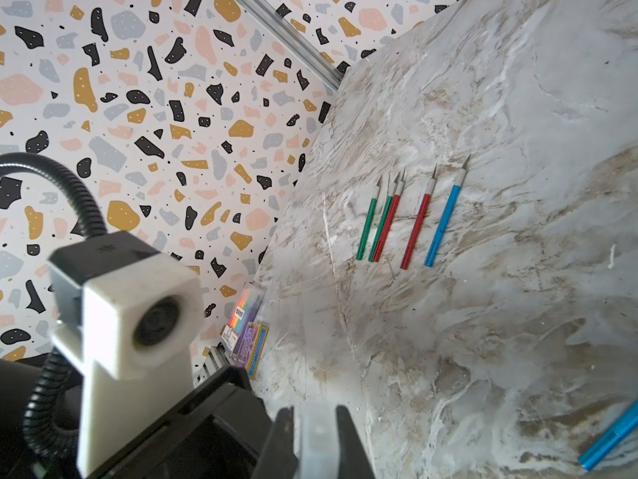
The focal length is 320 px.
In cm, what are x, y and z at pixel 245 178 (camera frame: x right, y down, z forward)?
(-18.3, -14.0, 78.2)

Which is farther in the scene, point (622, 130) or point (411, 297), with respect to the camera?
point (411, 297)

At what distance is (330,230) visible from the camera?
22.01 inches

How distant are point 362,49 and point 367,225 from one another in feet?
1.566

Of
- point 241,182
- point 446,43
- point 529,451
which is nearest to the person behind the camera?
point 529,451

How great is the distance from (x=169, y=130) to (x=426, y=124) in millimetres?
541

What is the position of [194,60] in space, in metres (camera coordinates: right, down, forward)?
(-0.279, -0.372, 0.704)

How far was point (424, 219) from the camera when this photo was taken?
0.394 metres

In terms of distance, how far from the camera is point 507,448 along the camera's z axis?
235 millimetres

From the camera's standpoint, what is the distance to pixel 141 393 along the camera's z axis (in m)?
0.128

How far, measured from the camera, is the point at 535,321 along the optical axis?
255 mm

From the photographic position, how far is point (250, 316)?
650 mm

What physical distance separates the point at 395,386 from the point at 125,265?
297mm

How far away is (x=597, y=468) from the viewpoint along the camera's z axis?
19.6cm

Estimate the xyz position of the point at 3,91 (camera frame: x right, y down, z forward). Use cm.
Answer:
(-57.0, -24.8, 56.2)

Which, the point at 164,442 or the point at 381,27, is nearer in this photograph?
the point at 164,442

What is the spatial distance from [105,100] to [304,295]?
54.7cm

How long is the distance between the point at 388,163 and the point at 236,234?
17.04 inches

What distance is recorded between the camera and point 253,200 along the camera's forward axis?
79.6 cm

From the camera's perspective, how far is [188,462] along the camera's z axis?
0.422ft

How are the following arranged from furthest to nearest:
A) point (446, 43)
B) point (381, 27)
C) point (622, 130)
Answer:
point (381, 27)
point (446, 43)
point (622, 130)

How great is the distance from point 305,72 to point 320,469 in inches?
35.01

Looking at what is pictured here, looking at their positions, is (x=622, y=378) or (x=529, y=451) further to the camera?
(x=529, y=451)
